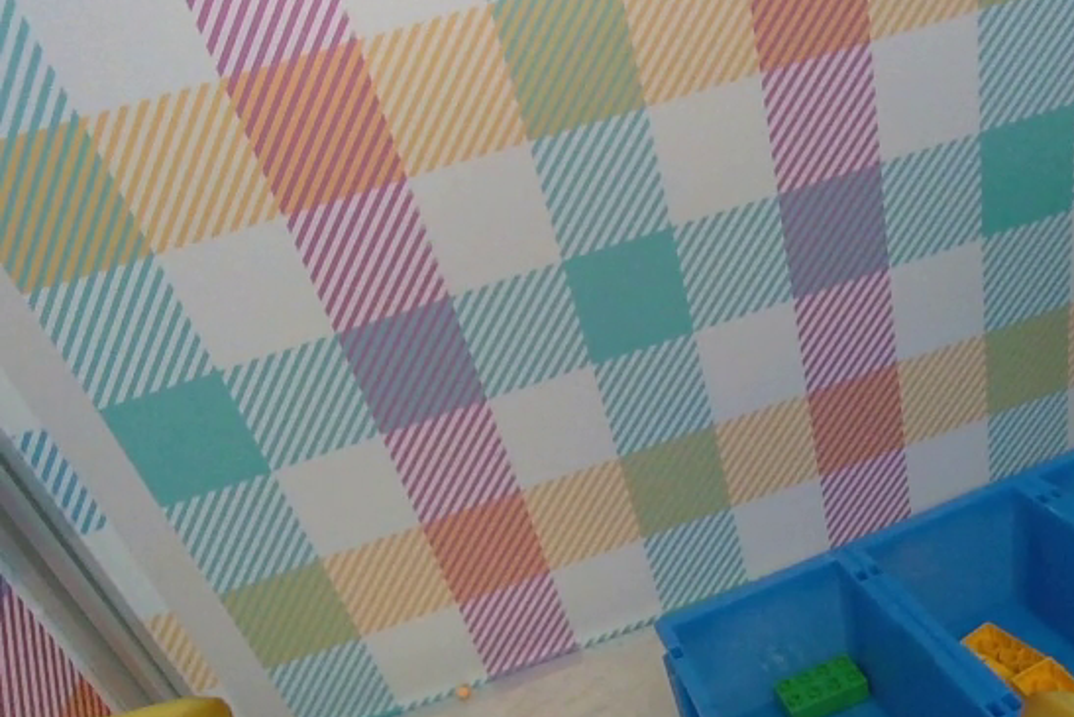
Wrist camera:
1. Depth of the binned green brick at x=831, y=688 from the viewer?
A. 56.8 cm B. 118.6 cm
A
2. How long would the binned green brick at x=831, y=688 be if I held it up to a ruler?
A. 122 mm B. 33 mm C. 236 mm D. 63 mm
D
